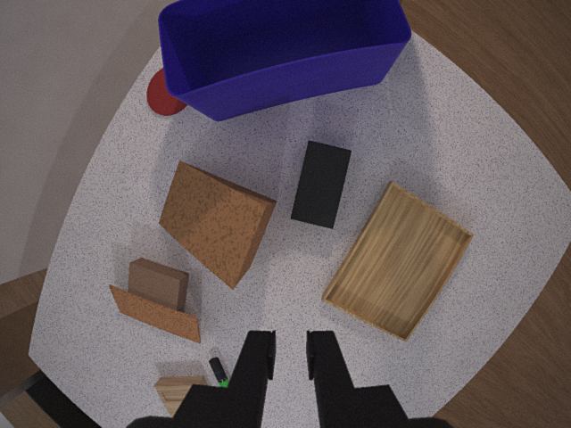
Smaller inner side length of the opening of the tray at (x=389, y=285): 14.5 centimetres
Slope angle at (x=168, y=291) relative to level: 0 deg
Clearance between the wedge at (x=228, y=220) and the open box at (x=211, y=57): 7.3 centimetres
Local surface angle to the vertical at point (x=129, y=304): 61 deg
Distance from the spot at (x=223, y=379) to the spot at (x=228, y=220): 28.7 centimetres
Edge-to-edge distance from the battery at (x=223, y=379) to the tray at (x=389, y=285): 20.3 centimetres
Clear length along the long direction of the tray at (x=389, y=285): 18.4 centimetres
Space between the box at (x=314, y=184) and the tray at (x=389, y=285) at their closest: 4.0 centimetres
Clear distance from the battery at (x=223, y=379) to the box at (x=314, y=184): 26.6 centimetres
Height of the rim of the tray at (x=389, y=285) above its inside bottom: 1.5 centimetres
